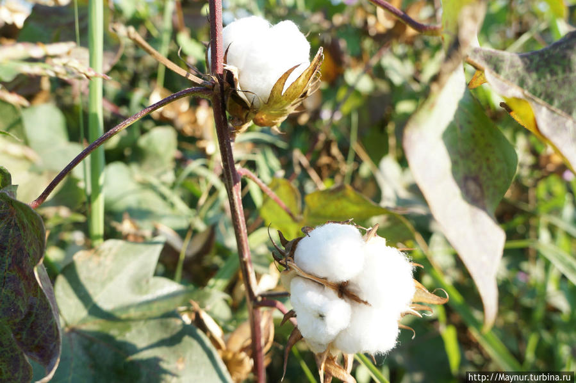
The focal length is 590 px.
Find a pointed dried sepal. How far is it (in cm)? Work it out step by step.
Location: (275, 98)
Edge pixels: (229, 112), (318, 79)
Size in pixels = sqrt((318 - 229)^2 + (112 - 79)^2) = 95 px
Physical size ≈ 5.0 cm
Depth = focal length * physical size / size in pixels = 590 * 5.0 / 95 = 31.1 cm
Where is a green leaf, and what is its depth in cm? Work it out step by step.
Location: (463, 178)
Edge pixels: (446, 82), (492, 322)
Size in pixels = sqrt((492 - 446)^2 + (322 - 82)^2) = 244 px
Physical size ≈ 11.0 cm
Depth = focal length * physical size / size in pixels = 590 * 11.0 / 244 = 26.6 cm
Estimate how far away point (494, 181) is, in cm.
28.2
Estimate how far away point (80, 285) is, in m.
0.395
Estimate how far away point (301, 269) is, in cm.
29.8
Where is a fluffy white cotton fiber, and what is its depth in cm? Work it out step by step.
Location: (357, 278)
Edge pixels: (327, 223), (371, 353)
Size in pixels = sqrt((371 - 327)^2 + (353 - 223)^2) = 137 px
Physical size ≈ 6.8 cm
Depth = focal length * physical size / size in pixels = 590 * 6.8 / 137 = 29.3 cm
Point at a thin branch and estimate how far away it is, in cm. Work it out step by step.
Location: (113, 132)
Edge pixels: (30, 203), (199, 86)
Size in pixels = sqrt((199 - 30)^2 + (203 - 86)^2) = 206 px
Physical size ≈ 10.2 cm
Depth = focal length * physical size / size in pixels = 590 * 10.2 / 206 = 29.2 cm
